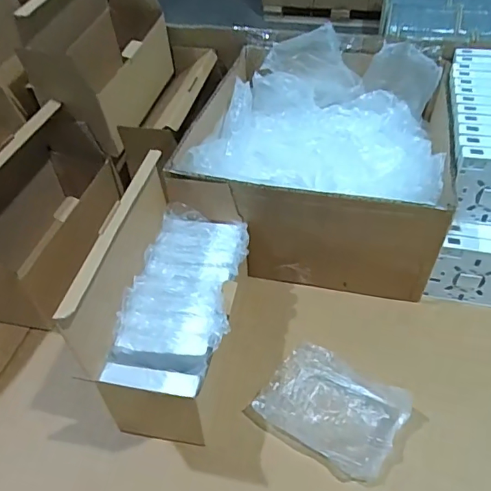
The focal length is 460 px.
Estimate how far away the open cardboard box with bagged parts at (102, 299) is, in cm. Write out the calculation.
Edges: (125, 191), (203, 444)
Actual size ≈ 26.1 cm
Apparent size = sqrt((203 - 125)^2 + (444 - 191)^2) = 265 px
Distance = focal length * actual size / apparent size = 460 * 26.1 / 265 = 45.3 cm
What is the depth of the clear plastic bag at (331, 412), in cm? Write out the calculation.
Edges: (267, 383), (392, 448)
Actual size ≈ 13.9 cm
Apparent size = sqrt((392 - 267)^2 + (448 - 383)^2) = 141 px
Distance = focal length * actual size / apparent size = 460 * 13.9 / 141 = 45.3 cm
